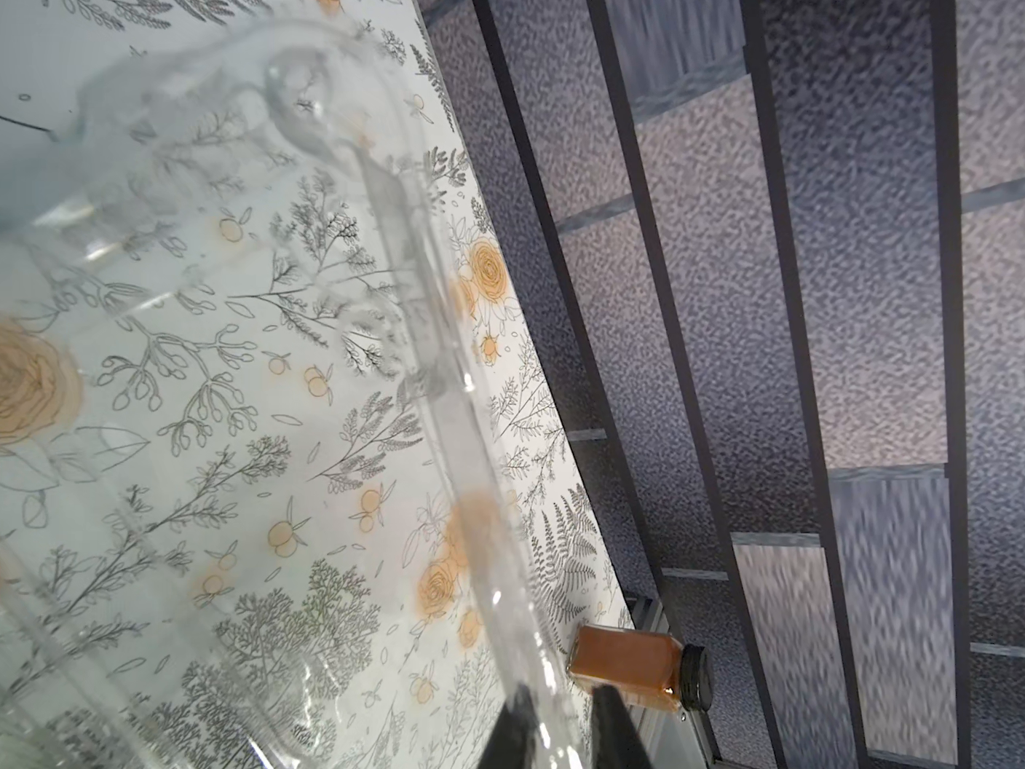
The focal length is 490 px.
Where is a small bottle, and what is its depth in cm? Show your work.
Position in the image: (657, 670)
Opposite edges: (571, 653), (711, 681)
Size in pixels = √((711 - 571)² + (681 - 653)²) = 143 px
Physical size ≈ 10.9 cm
Depth = focal length · physical size / size in pixels = 490 · 10.9 / 143 = 37.3 cm
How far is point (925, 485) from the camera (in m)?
0.380
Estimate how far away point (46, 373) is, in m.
0.158
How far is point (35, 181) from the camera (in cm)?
15.9
